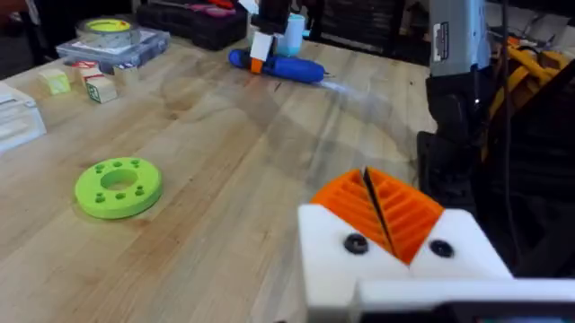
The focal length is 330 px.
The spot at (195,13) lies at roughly 77 cm from the camera.
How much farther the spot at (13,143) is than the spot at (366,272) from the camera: 32 cm.
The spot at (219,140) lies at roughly 49 cm from the camera.
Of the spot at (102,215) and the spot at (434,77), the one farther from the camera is the spot at (434,77).
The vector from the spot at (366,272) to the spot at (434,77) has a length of 40 cm.
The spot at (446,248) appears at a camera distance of 11 cm.
